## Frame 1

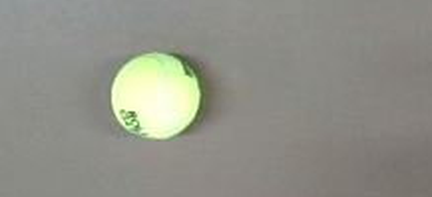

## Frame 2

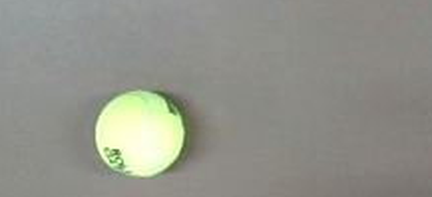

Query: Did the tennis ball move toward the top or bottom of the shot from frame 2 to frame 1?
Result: top
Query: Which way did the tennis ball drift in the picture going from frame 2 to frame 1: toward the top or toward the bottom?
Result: toward the top
